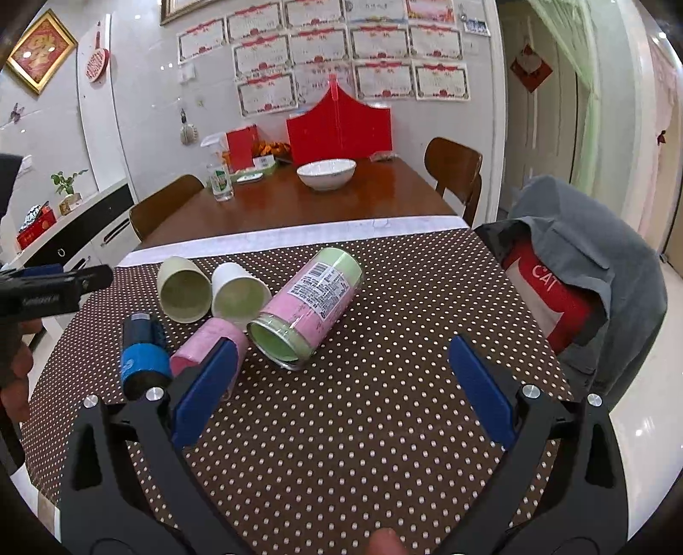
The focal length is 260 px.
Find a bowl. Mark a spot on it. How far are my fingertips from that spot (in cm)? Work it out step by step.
Where the fingertips would meet: at (345, 336), depth: about 12.9 cm
Bowl: at (325, 174), depth: about 65.8 cm
Forward = object depth - fingertip depth = 65.8 - 12.9 = 52.9 cm
Right of the fingertips: about -4.6 cm
Down from the fingertips: about -26.9 cm
Total distance = sqrt(forward^2 + right^2 + down^2) = sqrt(52.9^2 + (-4.6)^2 + (-26.9)^2) = 59.5 cm
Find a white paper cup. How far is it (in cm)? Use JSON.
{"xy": [240, 295], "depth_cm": 29.1}
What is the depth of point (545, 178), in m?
0.475
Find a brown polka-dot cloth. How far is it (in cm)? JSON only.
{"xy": [359, 442], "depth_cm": 18.5}
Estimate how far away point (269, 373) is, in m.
0.253
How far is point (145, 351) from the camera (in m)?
0.203
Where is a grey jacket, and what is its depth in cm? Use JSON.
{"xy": [544, 212], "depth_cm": 48.1}
